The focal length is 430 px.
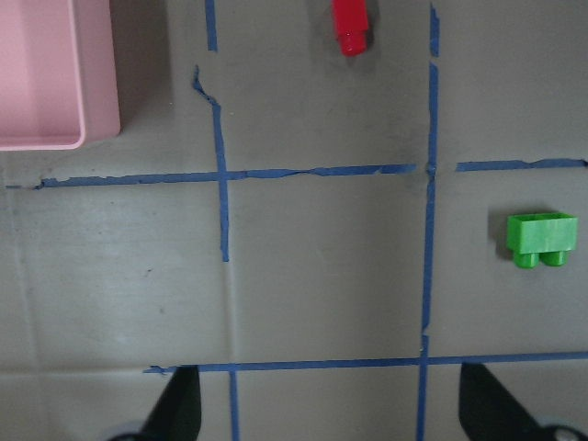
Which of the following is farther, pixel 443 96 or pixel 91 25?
pixel 443 96

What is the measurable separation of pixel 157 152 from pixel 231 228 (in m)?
0.119

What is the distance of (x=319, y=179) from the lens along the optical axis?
48.6cm

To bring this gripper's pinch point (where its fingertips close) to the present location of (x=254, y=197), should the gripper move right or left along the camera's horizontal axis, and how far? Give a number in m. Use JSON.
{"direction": "left", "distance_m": 0.059}

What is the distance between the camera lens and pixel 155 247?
503mm

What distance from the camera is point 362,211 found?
1.617ft

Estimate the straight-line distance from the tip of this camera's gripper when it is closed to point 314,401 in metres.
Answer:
0.420

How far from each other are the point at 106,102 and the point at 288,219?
22.6 centimetres

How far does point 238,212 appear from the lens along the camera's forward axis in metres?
0.494

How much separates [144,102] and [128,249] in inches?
6.71

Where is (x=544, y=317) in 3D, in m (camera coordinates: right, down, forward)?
(0.301, 0.118, 0.517)

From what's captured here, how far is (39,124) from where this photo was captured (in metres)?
0.473

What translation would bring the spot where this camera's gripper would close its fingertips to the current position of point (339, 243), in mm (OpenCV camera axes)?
(39, -31, 340)

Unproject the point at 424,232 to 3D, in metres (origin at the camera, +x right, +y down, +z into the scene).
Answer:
(0.149, 0.014, 0.497)

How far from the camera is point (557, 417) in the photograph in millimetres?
545

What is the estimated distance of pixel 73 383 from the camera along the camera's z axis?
54.0 cm

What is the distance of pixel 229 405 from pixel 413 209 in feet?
1.103

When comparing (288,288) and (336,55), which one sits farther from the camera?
(288,288)

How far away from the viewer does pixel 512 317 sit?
1.697ft

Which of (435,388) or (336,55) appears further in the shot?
(435,388)

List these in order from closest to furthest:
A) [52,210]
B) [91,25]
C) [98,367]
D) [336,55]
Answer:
[91,25]
[336,55]
[52,210]
[98,367]

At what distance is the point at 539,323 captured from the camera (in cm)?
51.9

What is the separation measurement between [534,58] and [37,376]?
0.697 m

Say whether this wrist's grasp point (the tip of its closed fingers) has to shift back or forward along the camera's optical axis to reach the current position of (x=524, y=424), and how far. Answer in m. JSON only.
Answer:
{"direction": "back", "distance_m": 0.050}

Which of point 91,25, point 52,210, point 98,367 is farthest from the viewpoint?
point 98,367

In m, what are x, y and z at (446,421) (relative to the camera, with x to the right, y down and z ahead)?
(0.192, 0.258, 0.547)

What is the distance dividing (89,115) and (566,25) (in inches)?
19.42
